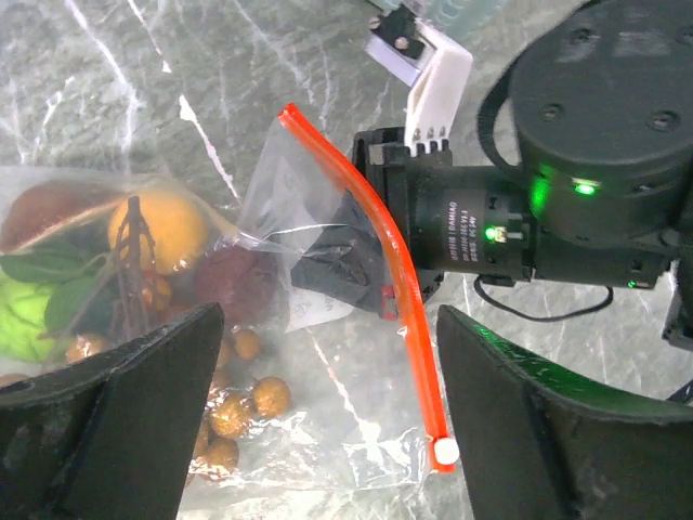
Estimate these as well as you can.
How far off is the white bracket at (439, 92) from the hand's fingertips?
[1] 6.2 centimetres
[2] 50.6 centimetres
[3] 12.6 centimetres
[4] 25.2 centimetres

[3]

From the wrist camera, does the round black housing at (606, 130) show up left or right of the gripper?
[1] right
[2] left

[1]

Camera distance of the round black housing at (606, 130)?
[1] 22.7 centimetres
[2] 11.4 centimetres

[2]

